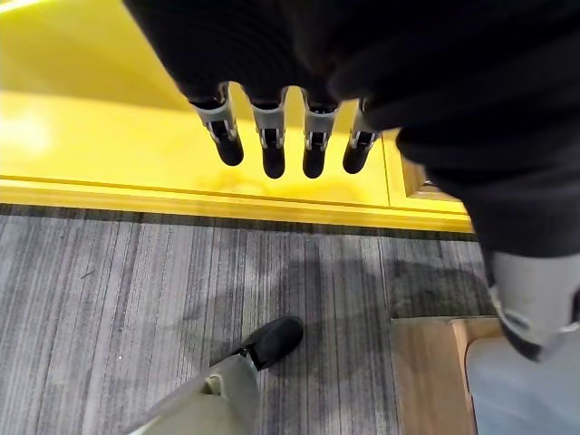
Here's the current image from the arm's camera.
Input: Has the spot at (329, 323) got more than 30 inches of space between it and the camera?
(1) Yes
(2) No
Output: 2
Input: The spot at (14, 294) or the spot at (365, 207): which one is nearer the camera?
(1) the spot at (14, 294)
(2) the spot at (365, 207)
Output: 2
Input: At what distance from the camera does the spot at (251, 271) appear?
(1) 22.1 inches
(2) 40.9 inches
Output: 1
